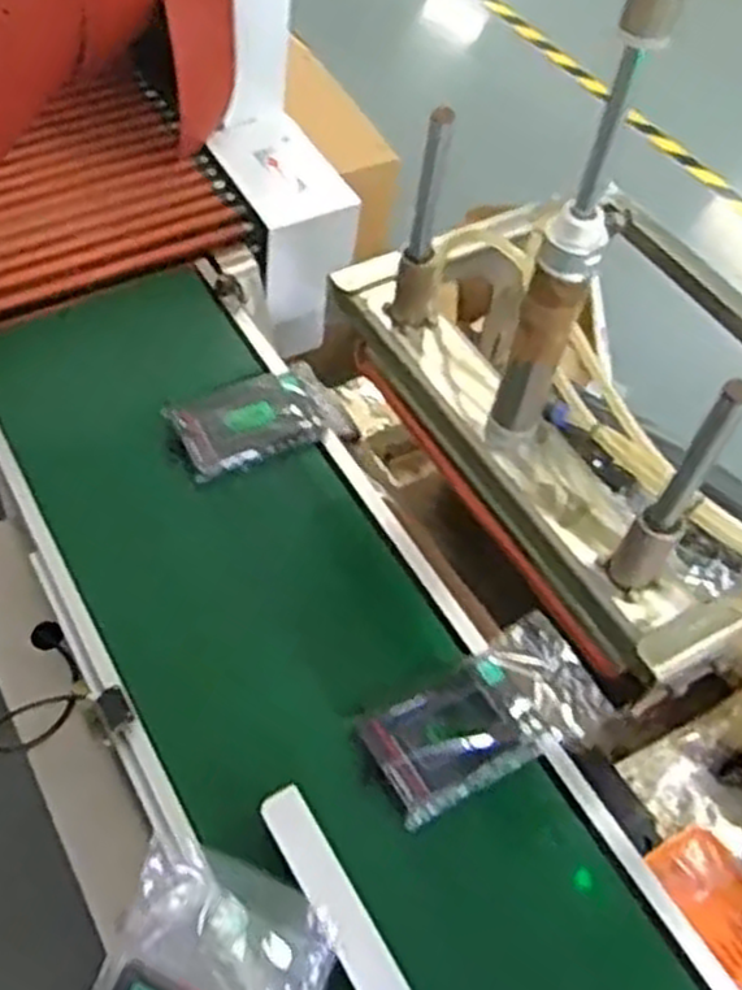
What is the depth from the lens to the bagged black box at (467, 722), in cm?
76.6
